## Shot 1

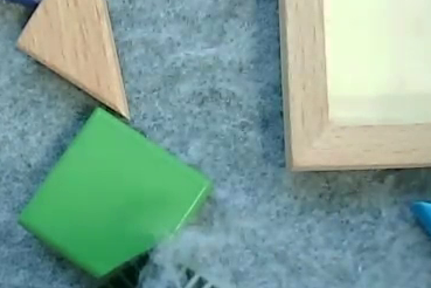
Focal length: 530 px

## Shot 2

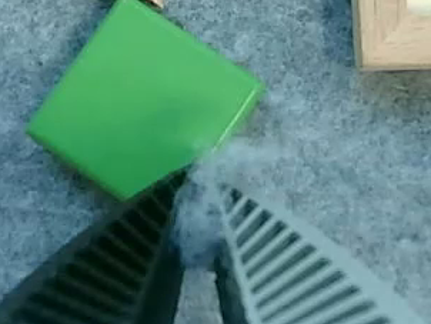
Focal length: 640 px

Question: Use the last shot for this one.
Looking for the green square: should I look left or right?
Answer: left

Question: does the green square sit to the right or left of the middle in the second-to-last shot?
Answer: left

